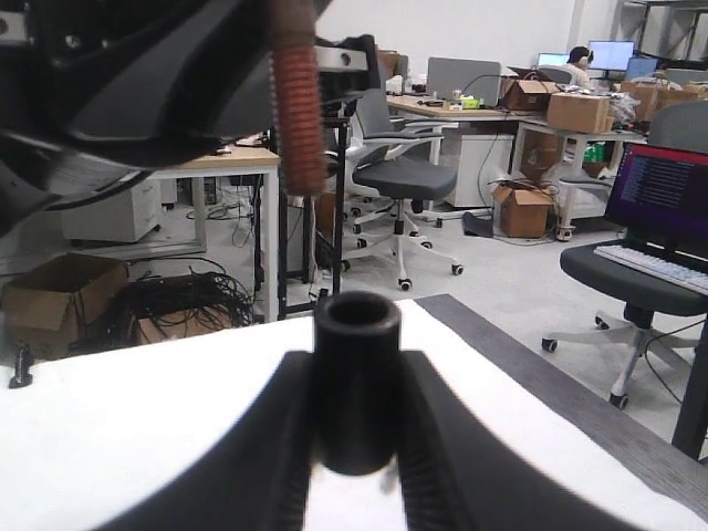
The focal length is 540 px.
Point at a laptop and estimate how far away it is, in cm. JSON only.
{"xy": [665, 205], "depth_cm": 195.6}
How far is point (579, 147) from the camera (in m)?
3.396
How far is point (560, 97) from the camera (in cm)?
336.0
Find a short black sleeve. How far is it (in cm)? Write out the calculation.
Pixel: (356, 332)
Endpoints: (351, 475), (359, 291)
Apparent size = √((359 − 351)² + (475 − 291)²) = 184 px
Physical size ≈ 3.7 cm
Distance from the camera = focal length × physical size ÷ apparent size = 540 × 3.7 ÷ 184 = 10.9 cm
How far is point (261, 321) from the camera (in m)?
2.120
